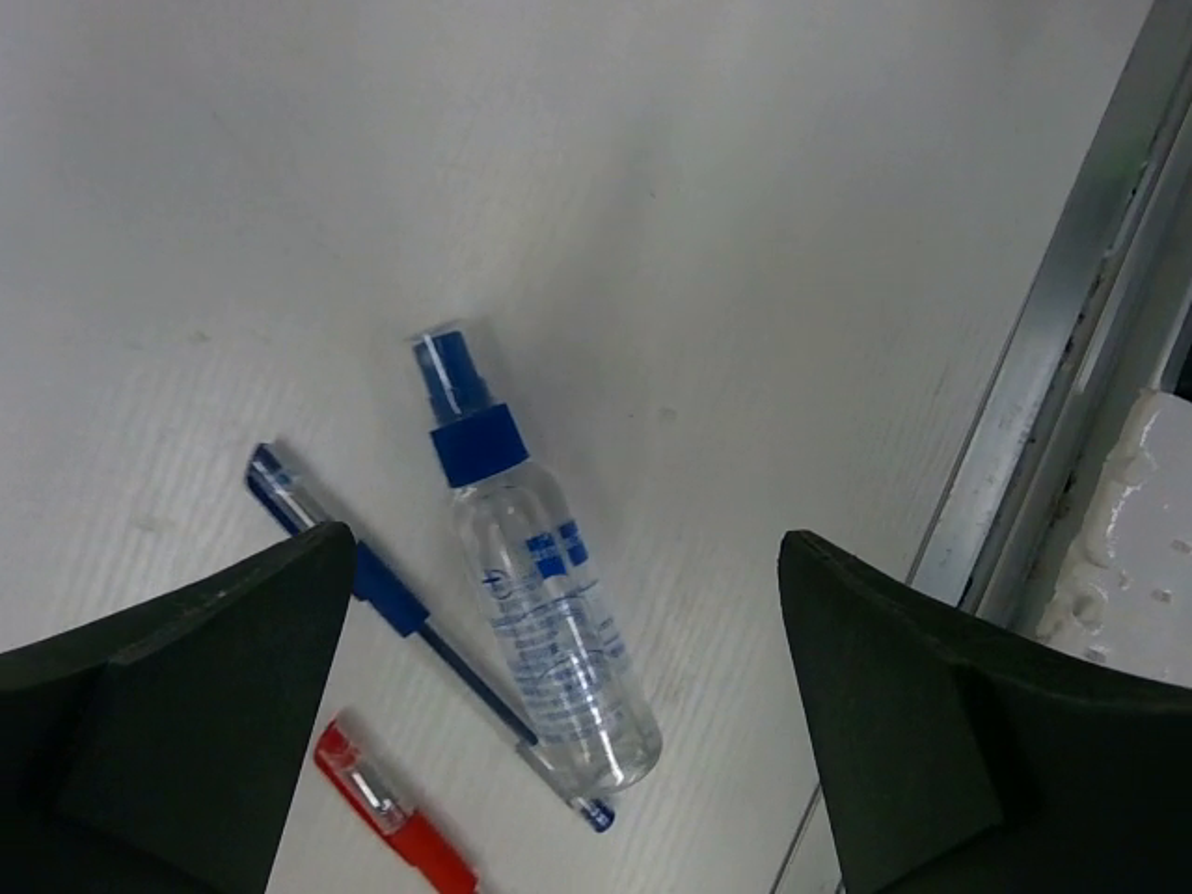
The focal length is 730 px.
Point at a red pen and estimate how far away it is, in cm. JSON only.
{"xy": [395, 818], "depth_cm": 20.6}
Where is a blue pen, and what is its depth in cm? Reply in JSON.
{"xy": [270, 479], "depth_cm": 19.4}
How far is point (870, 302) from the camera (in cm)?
21.8
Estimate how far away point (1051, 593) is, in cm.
23.9
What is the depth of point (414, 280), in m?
0.20
